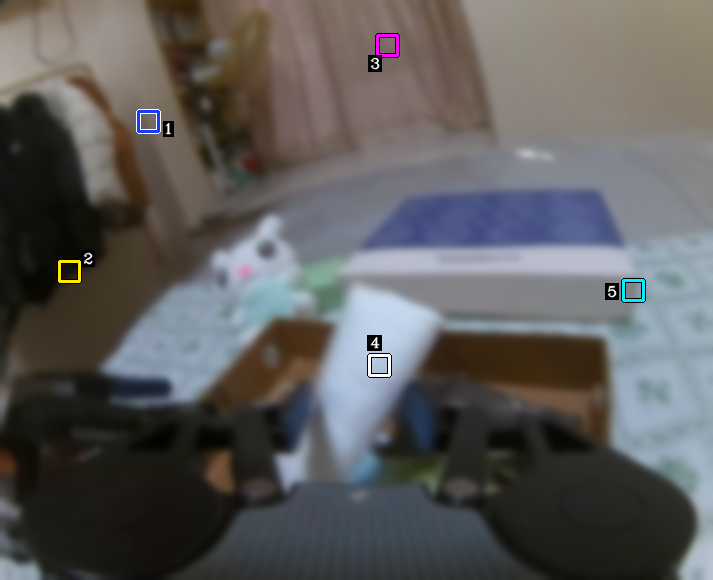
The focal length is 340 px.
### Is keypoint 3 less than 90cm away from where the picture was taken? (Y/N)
N

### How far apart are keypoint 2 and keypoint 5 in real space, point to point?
Roughly 123.1cm.

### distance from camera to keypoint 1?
Approximately 133.2cm.

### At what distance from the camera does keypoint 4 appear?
The camera is 12.9cm from keypoint 4.

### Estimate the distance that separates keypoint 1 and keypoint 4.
Around 181.7cm, point to point.

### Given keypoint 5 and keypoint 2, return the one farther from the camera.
I think keypoint 2.

